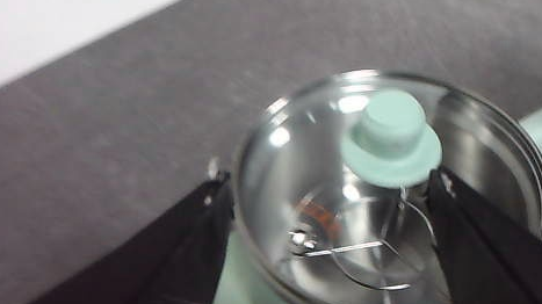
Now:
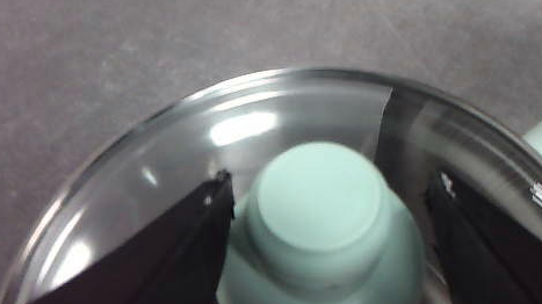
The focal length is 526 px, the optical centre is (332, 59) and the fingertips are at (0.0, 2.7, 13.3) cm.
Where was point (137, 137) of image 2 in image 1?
[303, 94]
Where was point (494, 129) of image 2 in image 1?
[493, 109]
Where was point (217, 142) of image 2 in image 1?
[341, 108]
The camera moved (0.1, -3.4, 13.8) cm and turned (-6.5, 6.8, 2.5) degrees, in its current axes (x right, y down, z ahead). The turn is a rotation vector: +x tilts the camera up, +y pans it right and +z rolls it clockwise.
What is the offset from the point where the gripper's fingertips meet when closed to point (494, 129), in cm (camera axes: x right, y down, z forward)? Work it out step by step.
Same point in image 1: (493, 109)
Lens distortion: small
With the camera's turn undone = (493, 109) rotated by (6.5, -6.8, -2.5) degrees = (427, 43)
Parallax in y = 43 − 129 = -86 px
Pixels from centre = 43 − 59 = -16 px
Depth = (focal length × move down − pixels from centre × move ahead) / parallax = (526 × (-3.4) − (-16) × 13.8) / (-86) = (-1788.4 − (-220.8)) / (-86) = -1567.6 / (-86) = 18.2 cm
Right of the camera = (x − centre x) × depth / focal length = (494 − 332) × 18.2 / 526 = 5.6 cm
Down from the camera = (y − centre y) × depth / focal length = (129 − 59) × 18.2 / 526 = 2.4 cm
Offset = (right, down, depth) − fingertips = (5.6, 2.4, 18.2) − (0.0, 2.7, 13.3) = (5.6, -0.3, 4.9) cm
Between the fingers? no
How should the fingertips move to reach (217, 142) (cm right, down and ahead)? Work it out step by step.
Same point in image 1: (341, 108)
Lens distortion: small
With the camera's turn undone = (341, 108) rotated by (6.5, -6.8, -2.5) degrees = (279, 49)
Parallax in y = 49 − 142 = -93 px
Pixels from centre = 49 − 59 = -10 px
Depth = (focal length × move down − pixels from centre × move ahead) / parallax = (526 × (-3.4) − (-10) × 13.8) / (-93) = (-1788.4 − (-138)) / (-93) = -1650.4 / (-93) = 17.7 cm
Right of the camera = (x − centre x) × depth / focal length = (217 − 332) × 17.7 / 526 = -3.9 cm
Down from the camera = (y − centre y) × depth / focal length = (142 − 59) × 17.7 / 526 = 2.8 cm
Offset = (right, down, depth) − fingertips = (-3.9, 2.8, 17.7) − (0.0, 2.7, 13.3) = (-3.9, 0.1, 4.4) cm
Between the fingers? no
